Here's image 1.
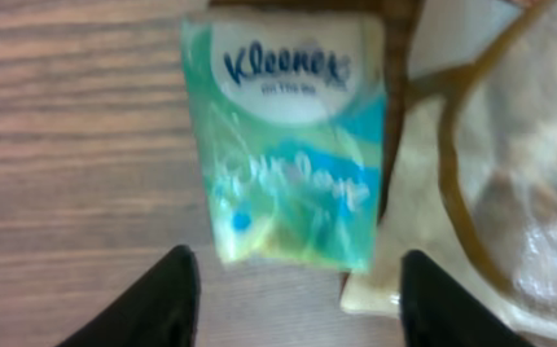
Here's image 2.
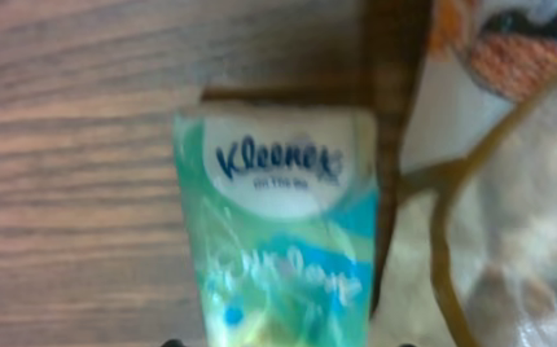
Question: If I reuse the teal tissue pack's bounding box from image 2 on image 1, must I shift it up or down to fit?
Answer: up

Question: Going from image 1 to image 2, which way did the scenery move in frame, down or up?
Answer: down

